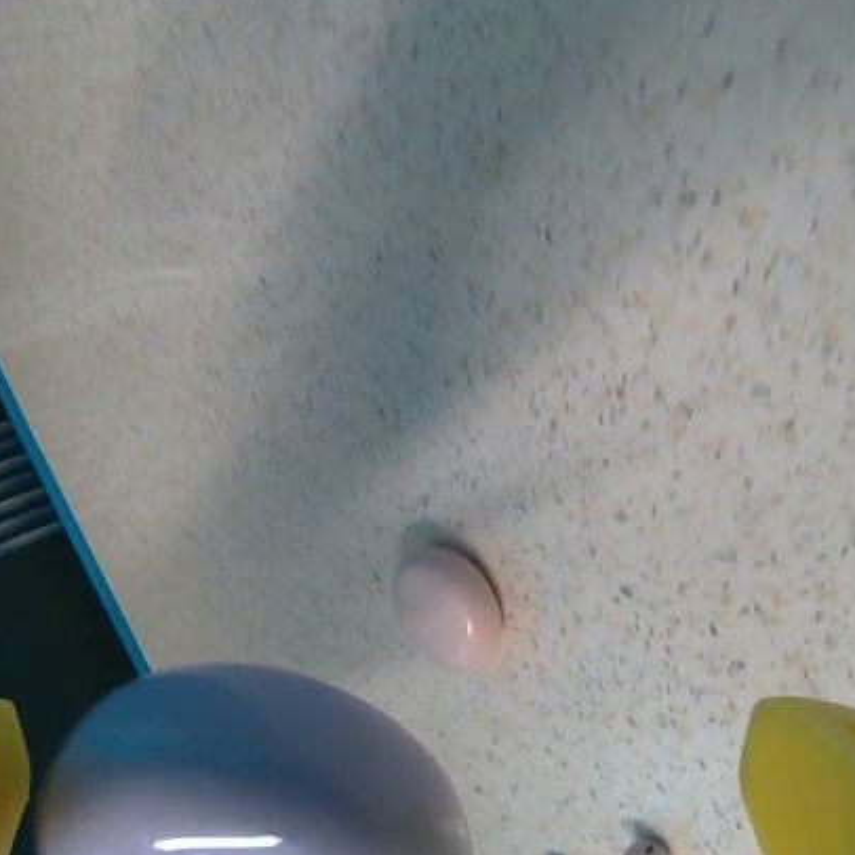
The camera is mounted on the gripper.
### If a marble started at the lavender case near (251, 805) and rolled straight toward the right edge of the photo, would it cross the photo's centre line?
yes

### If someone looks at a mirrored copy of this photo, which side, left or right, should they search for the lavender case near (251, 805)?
right

